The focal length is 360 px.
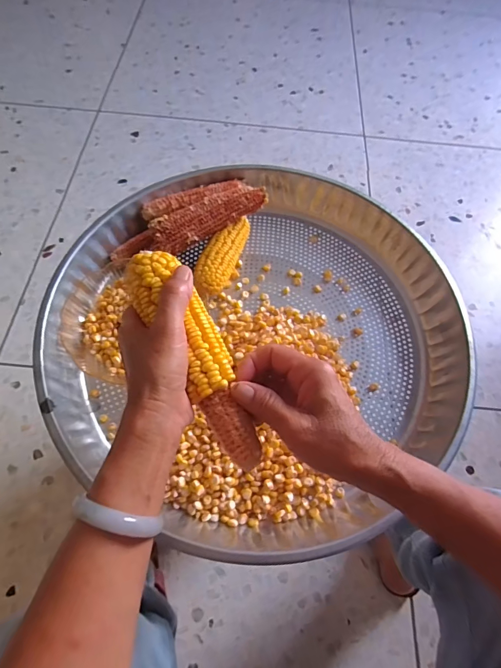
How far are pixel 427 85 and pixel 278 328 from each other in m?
1.459

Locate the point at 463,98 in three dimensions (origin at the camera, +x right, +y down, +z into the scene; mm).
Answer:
(820, -907, 1405)

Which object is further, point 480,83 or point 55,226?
point 480,83

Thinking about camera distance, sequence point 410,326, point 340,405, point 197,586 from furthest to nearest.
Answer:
point 197,586 > point 410,326 > point 340,405

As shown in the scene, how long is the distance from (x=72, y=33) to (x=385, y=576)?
6.643ft

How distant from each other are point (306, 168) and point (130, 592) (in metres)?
1.181

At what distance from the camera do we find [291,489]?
0.391m

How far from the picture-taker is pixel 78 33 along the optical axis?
1.427 m

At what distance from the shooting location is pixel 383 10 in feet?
5.470

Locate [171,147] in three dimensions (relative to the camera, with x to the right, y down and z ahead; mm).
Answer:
(-251, -591, 1155)

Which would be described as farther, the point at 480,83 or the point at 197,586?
the point at 480,83

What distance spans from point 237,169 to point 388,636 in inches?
32.34

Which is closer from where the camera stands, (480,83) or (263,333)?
(263,333)

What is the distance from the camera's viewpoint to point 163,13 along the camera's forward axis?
4.989ft

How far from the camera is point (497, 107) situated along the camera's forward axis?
1399mm

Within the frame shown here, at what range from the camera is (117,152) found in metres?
1.131

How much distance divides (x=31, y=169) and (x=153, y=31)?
0.849 metres

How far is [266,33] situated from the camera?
4.953 feet

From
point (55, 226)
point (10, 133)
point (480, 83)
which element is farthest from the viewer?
point (480, 83)

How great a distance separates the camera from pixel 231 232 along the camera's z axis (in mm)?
504

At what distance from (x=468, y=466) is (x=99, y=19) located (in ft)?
6.631

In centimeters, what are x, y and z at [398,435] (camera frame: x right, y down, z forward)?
(17.7, 12.1, 43.7)

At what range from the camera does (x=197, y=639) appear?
61.9 centimetres
